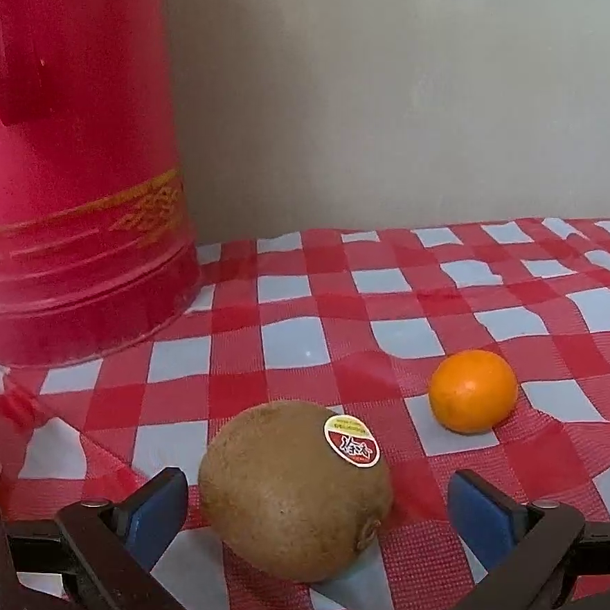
For the kiwi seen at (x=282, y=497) versus the small orange fruit seen at (x=474, y=388) in the camera frame, the vertical direction is down.
The horizontal direction the kiwi must move in the image to reach the small orange fruit seen at (x=474, y=388) is right.
